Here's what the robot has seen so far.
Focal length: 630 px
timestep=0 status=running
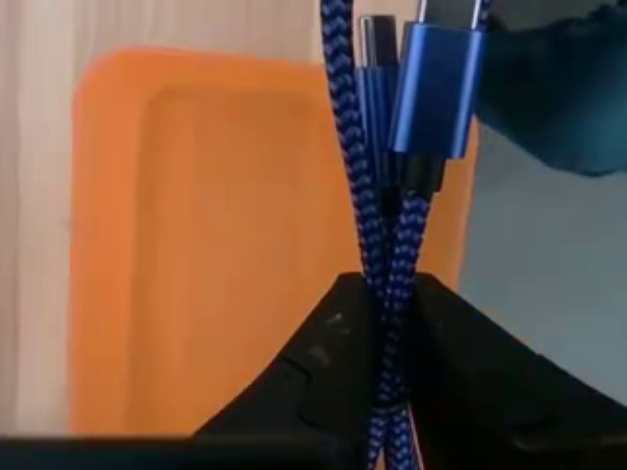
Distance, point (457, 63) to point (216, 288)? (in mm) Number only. 205
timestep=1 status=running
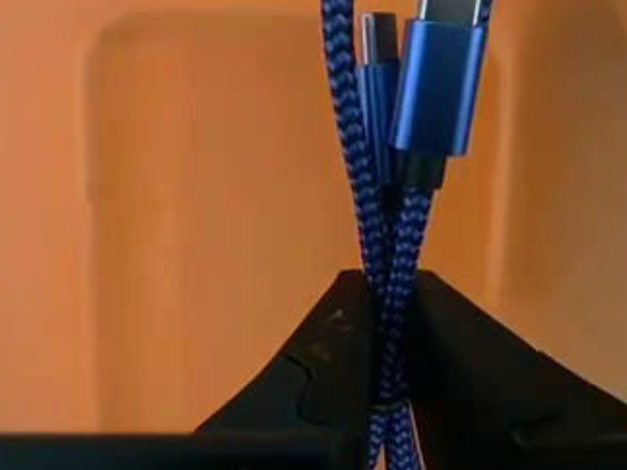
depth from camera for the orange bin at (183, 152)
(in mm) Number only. 165
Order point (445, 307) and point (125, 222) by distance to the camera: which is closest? point (445, 307)
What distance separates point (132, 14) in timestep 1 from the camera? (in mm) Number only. 155
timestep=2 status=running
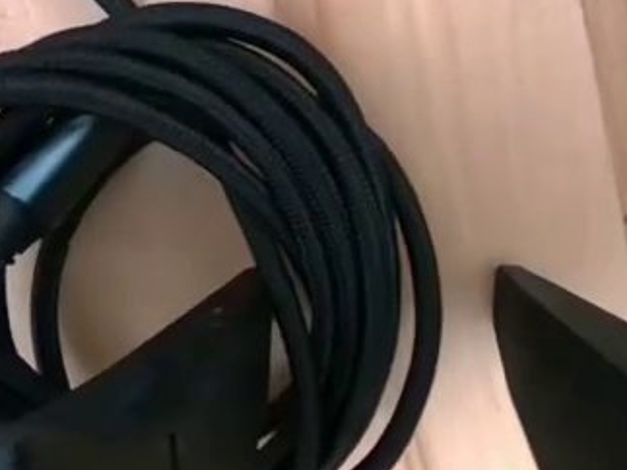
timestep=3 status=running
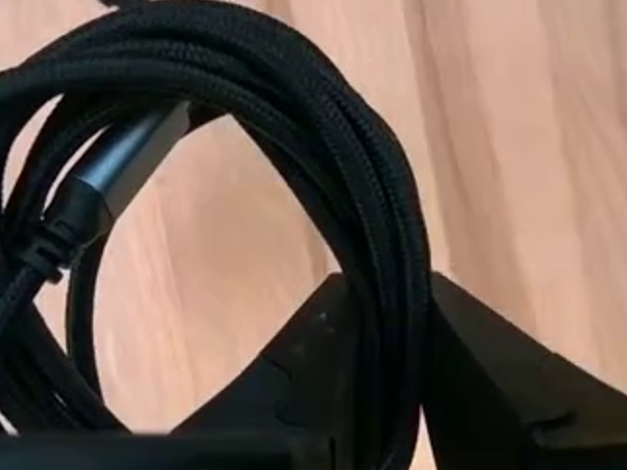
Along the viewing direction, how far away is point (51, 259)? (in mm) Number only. 90
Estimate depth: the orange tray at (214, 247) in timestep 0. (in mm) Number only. 272
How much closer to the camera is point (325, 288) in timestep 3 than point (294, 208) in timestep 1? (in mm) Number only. 74
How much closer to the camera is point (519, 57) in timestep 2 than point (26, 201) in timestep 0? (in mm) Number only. 161
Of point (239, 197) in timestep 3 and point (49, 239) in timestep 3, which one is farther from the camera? point (239, 197) in timestep 3
